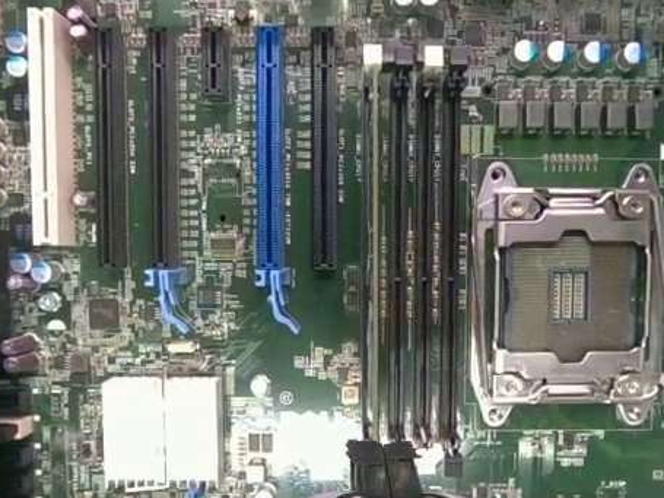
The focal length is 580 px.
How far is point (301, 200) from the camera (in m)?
0.225
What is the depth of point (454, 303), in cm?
22.6
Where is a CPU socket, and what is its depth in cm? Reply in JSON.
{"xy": [566, 292], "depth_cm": 22.6}
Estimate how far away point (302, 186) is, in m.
0.225
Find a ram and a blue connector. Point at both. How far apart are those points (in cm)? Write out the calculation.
Ram: pixel (372, 247), depth ~ 22.5 cm
Blue connector: pixel (273, 148), depth ~ 21.8 cm
Offset in the image plane ~ 5.3 cm
Depth offset = 22.5 - 21.8 = 0.7 cm
Total distance = sqrt(offset in the image plane**2 + depth offset**2) = sqrt(5.3**2 + 0.7**2) = 5.3 cm
